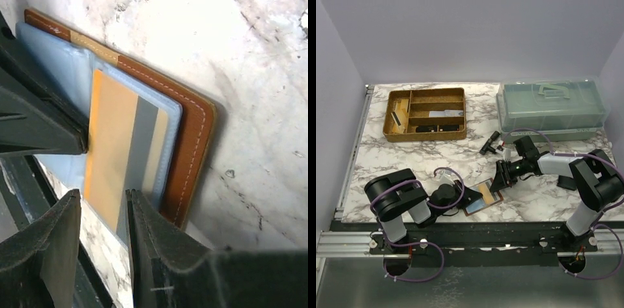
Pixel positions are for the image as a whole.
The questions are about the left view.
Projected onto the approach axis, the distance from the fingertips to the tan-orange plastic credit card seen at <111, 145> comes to 0.027 m.
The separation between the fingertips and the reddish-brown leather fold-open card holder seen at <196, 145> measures 0.051 m.
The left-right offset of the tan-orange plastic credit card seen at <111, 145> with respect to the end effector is 0.003 m right.
